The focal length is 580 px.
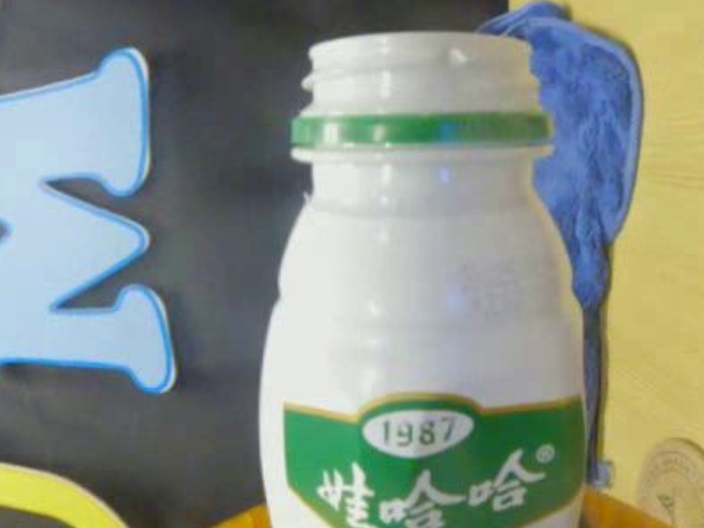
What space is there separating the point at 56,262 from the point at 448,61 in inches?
23.06

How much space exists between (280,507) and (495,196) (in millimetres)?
70

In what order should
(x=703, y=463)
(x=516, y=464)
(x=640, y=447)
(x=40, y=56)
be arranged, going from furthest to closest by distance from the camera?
(x=40, y=56) → (x=640, y=447) → (x=703, y=463) → (x=516, y=464)

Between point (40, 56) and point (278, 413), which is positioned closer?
point (278, 413)

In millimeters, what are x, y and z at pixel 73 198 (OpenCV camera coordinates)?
(-300, -77, 553)

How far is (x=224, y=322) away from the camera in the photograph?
56.0 centimetres

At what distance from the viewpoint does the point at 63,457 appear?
0.579 metres

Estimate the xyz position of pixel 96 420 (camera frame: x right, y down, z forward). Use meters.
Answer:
(-0.291, 0.199, 0.573)

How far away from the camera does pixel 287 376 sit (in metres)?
0.084

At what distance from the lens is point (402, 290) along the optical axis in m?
0.075

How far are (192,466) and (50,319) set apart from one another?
0.781 ft

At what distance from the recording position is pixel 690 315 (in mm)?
253

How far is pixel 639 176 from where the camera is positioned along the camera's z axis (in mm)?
302

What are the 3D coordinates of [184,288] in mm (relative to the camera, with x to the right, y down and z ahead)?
(-171, 29, 559)

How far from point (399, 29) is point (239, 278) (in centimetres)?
32.4

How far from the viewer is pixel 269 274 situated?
1.829 feet

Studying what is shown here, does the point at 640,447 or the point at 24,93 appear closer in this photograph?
the point at 640,447

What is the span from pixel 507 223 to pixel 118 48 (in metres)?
0.582

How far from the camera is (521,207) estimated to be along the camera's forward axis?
0.265 feet

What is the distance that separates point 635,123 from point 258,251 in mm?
377

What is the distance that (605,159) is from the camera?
321 millimetres

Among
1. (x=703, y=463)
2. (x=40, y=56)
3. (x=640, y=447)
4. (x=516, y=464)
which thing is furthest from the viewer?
(x=40, y=56)

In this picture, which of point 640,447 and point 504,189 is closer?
point 504,189
